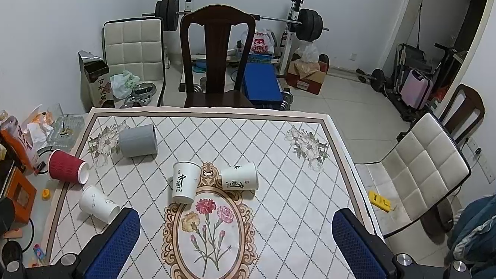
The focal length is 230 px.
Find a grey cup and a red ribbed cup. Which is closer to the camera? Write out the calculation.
Grey cup: pixel (138, 140), depth ~ 58.5 cm
Red ribbed cup: pixel (67, 170), depth ~ 49.6 cm
Compare the depths: 49.6 < 58.5
Closer to the camera: red ribbed cup
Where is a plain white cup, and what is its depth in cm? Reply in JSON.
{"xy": [98, 204], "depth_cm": 45.7}
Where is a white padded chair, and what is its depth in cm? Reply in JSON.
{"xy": [421, 174], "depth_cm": 86.4}
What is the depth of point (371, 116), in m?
2.208
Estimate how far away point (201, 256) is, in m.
0.471
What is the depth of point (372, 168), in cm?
110.1
